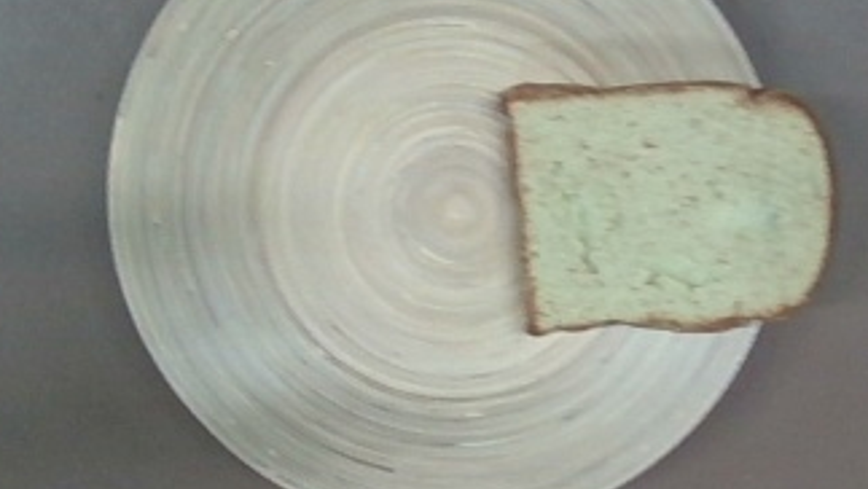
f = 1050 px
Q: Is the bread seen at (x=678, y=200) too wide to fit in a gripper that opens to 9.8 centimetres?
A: Yes
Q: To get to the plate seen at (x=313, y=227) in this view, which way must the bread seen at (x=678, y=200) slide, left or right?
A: Left
